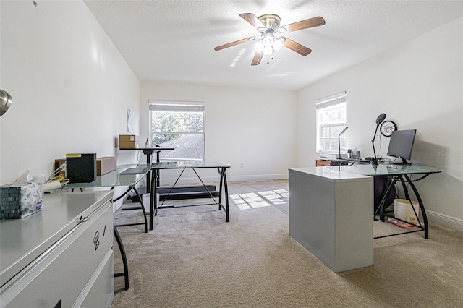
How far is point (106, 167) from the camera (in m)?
2.135
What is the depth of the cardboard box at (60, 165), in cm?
174.5
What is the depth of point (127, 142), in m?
3.461
